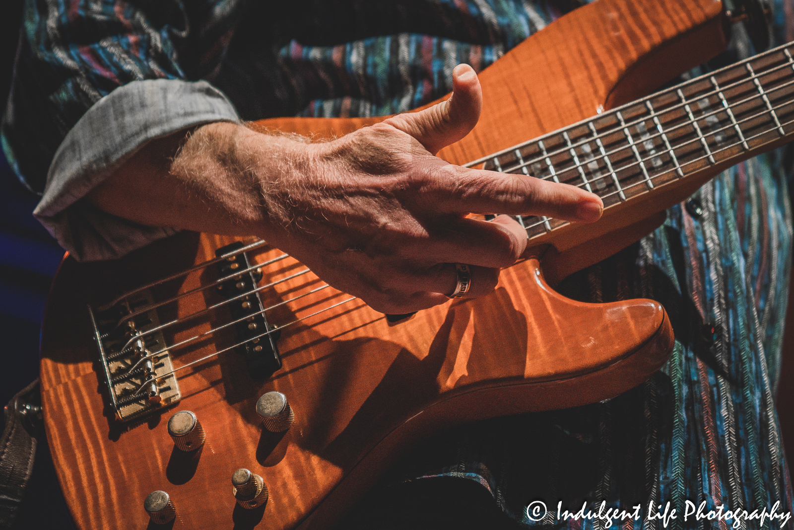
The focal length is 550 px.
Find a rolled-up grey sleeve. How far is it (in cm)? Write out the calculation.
Pixel: (114, 149)
Opposite edges: (57, 238), (182, 81)
Size in pixels = √((182 − 57)² + (238 − 81)²) = 201 px
True size ≈ 13.5 cm
Distance = focal length × true size / size in pixels = 550 × 13.5 / 201 = 36.9 cm
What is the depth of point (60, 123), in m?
0.402
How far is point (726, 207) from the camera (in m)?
0.463
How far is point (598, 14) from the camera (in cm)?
42.1
